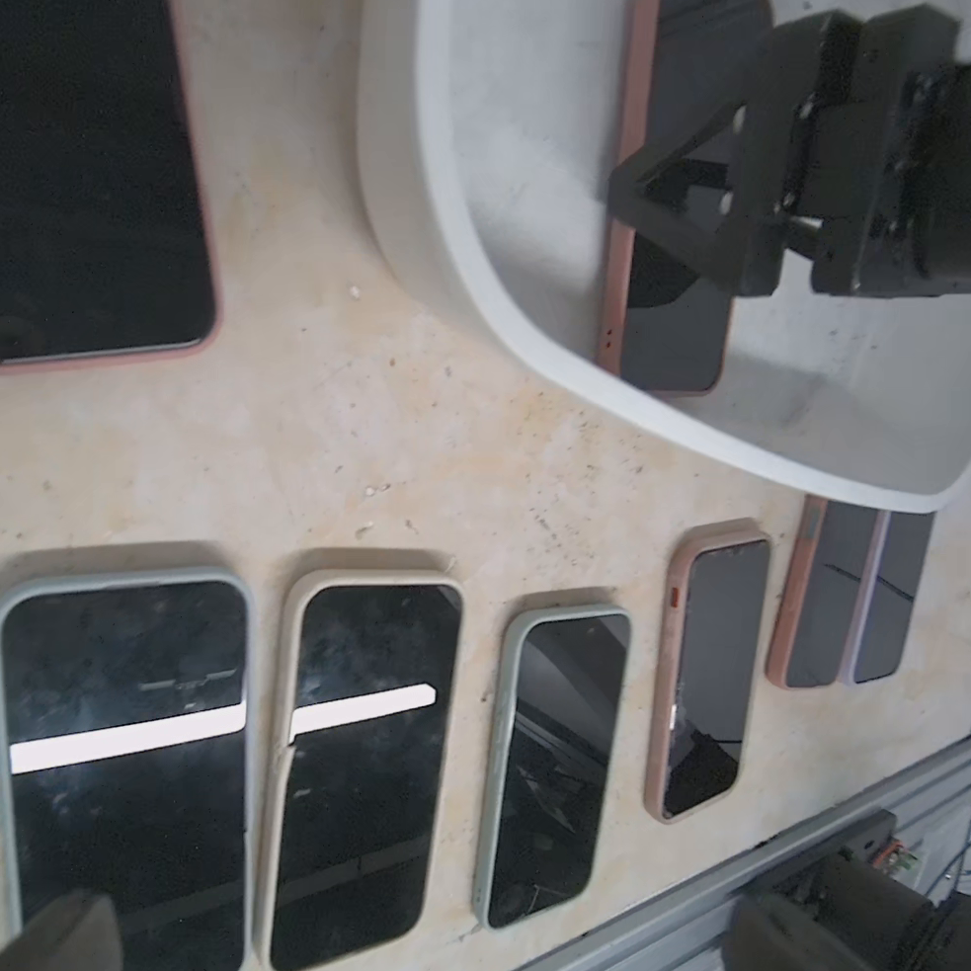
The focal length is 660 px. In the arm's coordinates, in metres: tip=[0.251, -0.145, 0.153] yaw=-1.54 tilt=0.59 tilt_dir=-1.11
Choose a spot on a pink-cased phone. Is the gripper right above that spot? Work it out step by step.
Pink-cased phone: at (35, 139)
Going straight down, the gripper lands at: (176, 620)
Error right in the picture ~ -0.024 m
Error up in the picture ~ 0.122 m
Picture right, in the arm's axes = (cos(yaw), sin(yaw)) = (cos(-1.54), sin(-1.54)) = (0.031, -1.000)
Picture up, in the arm's axes = (-sin(yaw), cos(yaw)) = (1.000, 0.031)
Move = error right * picture right + error up * picture up = -0.024 * (0.031, -1.000) + 0.122 * (1.000, 0.031) = (0.121, 0.028) m
New position = tip + move = (0.251, -0.145) + (0.121, 0.028) = (0.372, -0.117) m
Distance to move = sqrt(0.121**2 + 0.028**2) = 0.124 m
Lined up (within 0.02 m)? 0.124 >= 0.02, so no
